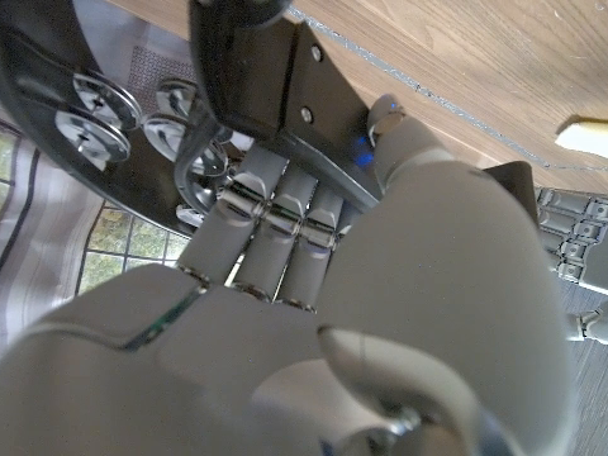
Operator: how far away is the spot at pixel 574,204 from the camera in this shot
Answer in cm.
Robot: 28.1 cm
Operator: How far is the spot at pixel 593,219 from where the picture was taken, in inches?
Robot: 10.6 in
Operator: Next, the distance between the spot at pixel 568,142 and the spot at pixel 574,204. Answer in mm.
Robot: 162 mm
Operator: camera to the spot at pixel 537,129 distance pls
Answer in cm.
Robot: 41.2 cm
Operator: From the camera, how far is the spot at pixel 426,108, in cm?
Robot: 46.6 cm
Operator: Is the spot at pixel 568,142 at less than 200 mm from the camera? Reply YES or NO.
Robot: NO
